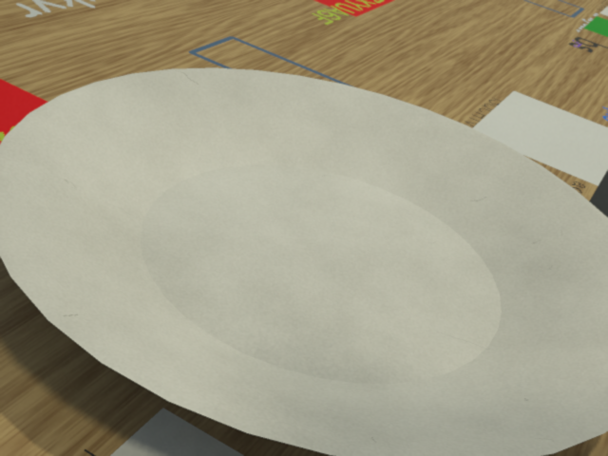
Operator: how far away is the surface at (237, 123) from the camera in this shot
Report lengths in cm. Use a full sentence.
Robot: The surface at (237, 123) appears at a camera distance of 29.6 cm.
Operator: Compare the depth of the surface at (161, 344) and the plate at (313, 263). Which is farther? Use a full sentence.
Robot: From the camera's viewpoint, the farther of the surface at (161, 344) and the plate at (313, 263) is the plate at (313, 263).
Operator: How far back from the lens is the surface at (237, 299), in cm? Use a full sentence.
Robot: The surface at (237, 299) appears at a camera distance of 22.5 cm.
